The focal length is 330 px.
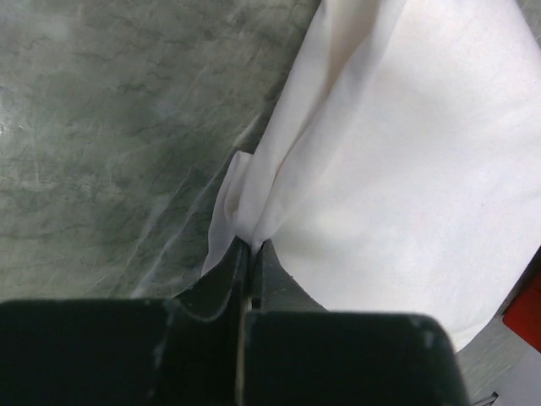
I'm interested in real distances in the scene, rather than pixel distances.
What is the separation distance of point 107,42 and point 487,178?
204 mm

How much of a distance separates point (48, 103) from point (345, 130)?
106 millimetres

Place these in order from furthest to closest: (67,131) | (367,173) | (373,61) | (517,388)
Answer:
(517,388) > (367,173) > (373,61) > (67,131)

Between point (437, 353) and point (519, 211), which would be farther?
point (519, 211)

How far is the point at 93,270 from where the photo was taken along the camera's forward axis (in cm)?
13.1

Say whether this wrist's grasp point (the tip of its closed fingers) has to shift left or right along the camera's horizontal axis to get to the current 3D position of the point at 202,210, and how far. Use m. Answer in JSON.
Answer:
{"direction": "left", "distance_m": 0.023}

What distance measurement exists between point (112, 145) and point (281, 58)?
0.071 meters

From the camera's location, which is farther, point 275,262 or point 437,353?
point 275,262

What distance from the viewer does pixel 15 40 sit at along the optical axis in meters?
0.090

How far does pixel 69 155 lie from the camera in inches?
4.27

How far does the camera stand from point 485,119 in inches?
6.64

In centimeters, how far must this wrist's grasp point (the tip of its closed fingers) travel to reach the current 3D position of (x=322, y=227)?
3.2

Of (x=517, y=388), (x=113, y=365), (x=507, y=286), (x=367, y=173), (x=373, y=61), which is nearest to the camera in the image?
(x=113, y=365)

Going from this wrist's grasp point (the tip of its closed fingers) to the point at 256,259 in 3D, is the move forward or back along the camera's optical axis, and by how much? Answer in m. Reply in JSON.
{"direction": "back", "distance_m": 0.033}

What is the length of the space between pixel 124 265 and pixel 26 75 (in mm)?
76

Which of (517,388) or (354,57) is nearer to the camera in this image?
(354,57)

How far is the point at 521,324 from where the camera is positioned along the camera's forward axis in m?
0.403

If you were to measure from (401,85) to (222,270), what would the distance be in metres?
0.109

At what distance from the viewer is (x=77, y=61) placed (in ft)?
0.322

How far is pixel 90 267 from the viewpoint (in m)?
0.130

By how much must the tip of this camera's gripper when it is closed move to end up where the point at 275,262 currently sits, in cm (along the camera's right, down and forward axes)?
(0.8, 0.1, -3.9)

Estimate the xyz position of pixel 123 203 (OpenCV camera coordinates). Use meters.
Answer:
(-0.055, -0.001, 0.125)

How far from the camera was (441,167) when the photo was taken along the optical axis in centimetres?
17.4

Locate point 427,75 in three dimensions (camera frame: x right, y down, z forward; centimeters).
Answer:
(6.9, -5.7, 14.4)

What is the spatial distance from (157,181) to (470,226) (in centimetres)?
18.7

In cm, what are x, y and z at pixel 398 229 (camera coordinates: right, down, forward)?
(6.9, 1.3, 17.6)

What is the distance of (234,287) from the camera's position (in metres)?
0.089
